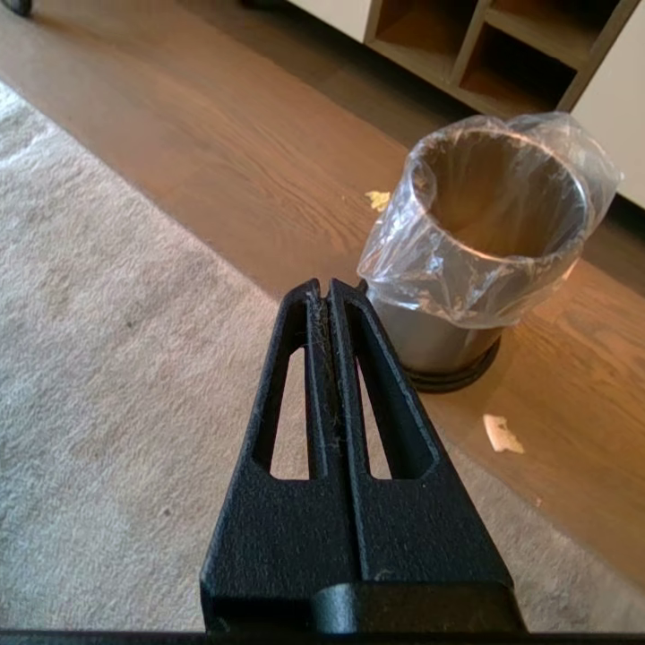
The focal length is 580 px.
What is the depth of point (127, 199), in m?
0.998
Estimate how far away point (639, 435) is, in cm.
84.0
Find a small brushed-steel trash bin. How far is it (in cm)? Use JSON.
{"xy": [506, 189], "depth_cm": 72.0}
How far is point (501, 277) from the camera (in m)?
0.583
